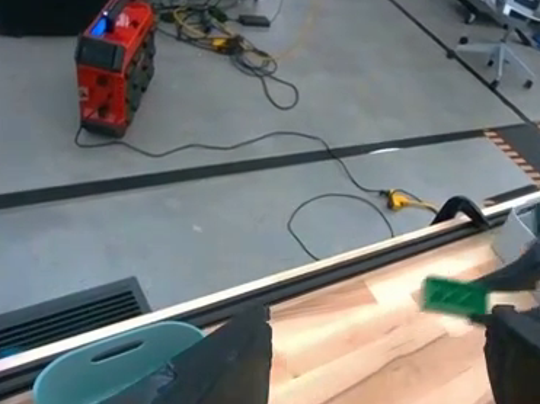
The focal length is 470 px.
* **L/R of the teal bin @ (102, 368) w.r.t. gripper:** left
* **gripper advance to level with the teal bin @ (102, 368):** 10.6 in
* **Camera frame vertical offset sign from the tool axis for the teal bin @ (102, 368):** down
